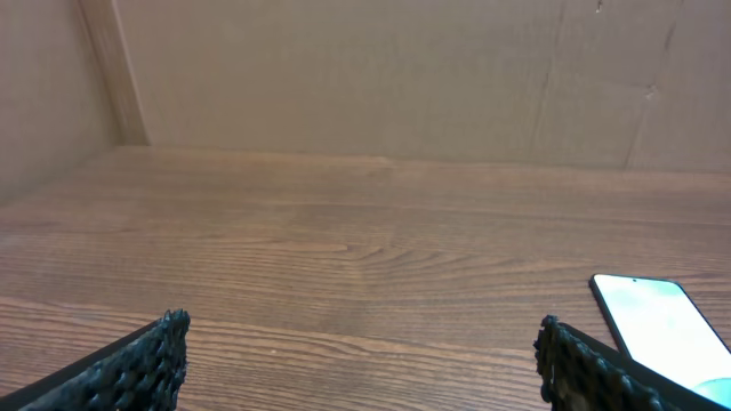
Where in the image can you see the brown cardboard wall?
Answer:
(x=342, y=69)
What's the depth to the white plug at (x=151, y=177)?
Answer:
no white plug in view
